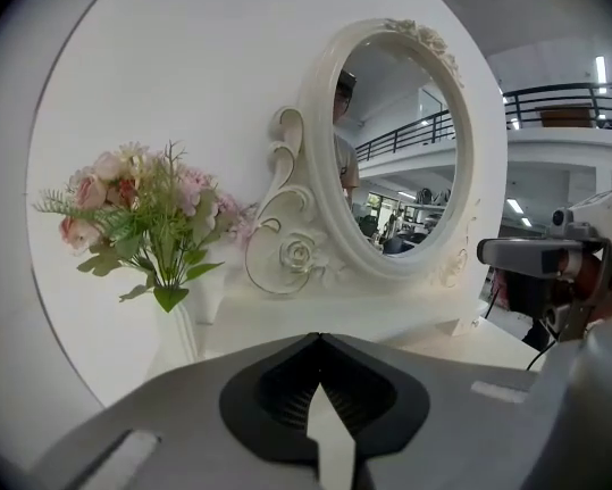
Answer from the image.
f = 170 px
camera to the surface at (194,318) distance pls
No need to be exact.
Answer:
23 cm
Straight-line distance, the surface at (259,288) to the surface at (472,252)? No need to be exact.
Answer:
71 cm
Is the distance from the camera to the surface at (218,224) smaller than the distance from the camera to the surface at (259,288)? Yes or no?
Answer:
yes
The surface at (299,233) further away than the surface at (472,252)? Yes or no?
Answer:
no
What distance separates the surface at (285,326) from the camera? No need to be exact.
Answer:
24 cm
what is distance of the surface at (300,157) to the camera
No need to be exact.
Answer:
25 cm
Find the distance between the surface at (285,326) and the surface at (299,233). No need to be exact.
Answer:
15 cm
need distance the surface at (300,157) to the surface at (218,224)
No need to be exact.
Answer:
15 cm
